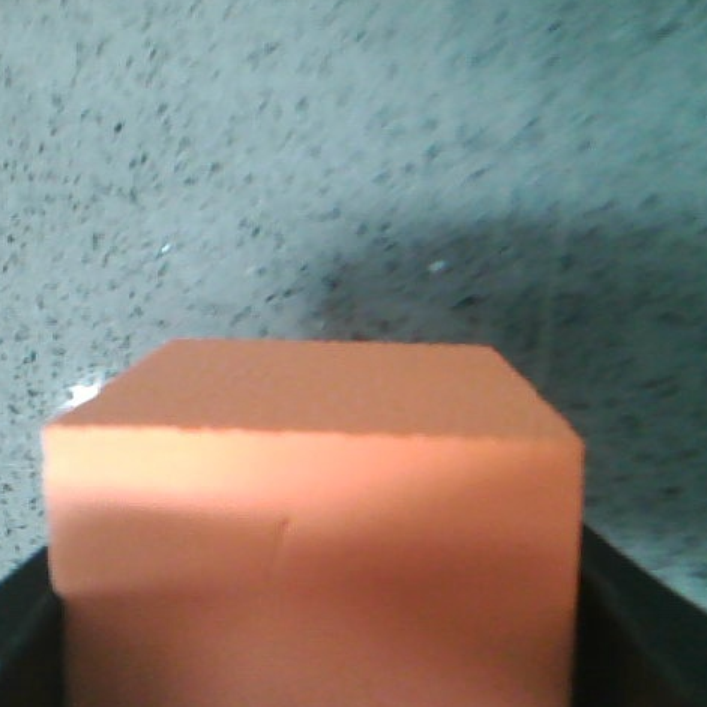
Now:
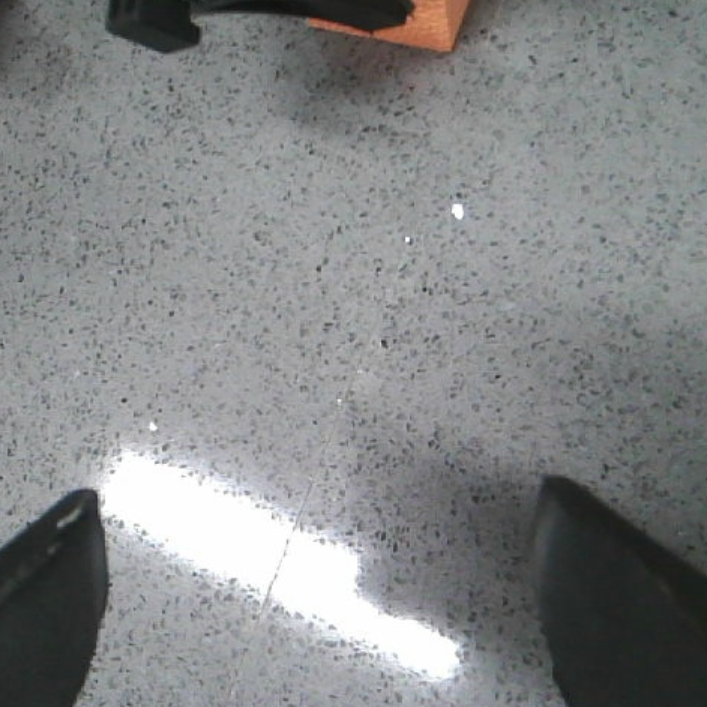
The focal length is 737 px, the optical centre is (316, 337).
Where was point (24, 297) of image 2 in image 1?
out of view
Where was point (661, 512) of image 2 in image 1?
out of view
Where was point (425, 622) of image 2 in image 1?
out of view
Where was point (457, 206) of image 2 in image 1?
out of view
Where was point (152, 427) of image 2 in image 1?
out of view
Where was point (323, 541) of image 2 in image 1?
out of view
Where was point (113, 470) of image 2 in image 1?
out of view
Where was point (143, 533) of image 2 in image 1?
out of view
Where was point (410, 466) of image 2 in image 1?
out of view
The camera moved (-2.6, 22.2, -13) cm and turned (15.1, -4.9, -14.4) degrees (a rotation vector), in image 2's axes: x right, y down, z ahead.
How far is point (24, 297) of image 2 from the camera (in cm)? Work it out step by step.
In image 1: out of view, so can't triangulate
Depth ≈ 30.6 cm
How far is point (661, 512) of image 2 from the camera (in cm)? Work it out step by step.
In image 1: out of view, so can't triangulate
Depth ≈ 23.3 cm
